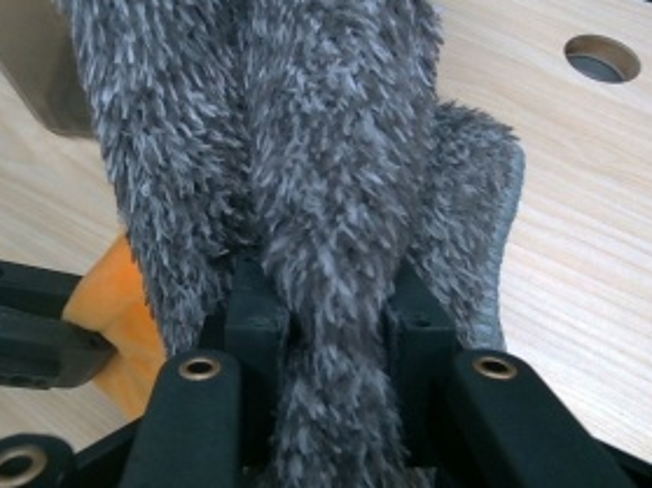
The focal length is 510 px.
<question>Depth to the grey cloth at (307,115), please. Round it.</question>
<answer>The depth is 9 cm.</answer>
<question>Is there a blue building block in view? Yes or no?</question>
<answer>no</answer>
